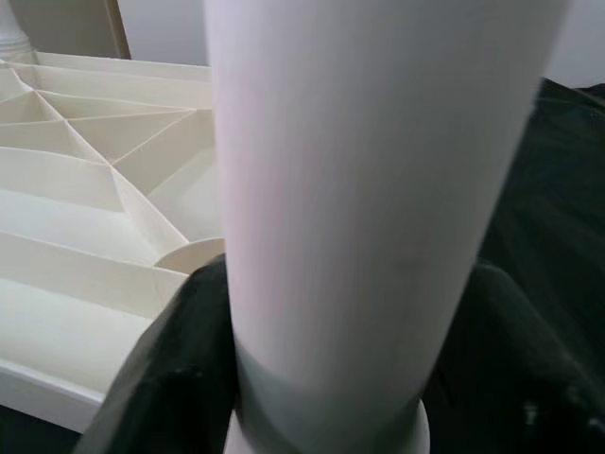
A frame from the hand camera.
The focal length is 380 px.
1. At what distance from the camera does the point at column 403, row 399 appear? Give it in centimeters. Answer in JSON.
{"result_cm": 6.1}
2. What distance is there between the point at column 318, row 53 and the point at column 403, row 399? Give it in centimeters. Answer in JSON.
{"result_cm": 5.3}
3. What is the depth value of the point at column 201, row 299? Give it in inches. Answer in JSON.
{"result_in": 2.5}
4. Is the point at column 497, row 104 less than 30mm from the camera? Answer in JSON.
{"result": false}
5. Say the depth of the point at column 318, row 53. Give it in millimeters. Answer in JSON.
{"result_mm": 42}
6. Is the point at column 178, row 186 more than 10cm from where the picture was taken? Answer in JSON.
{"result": true}
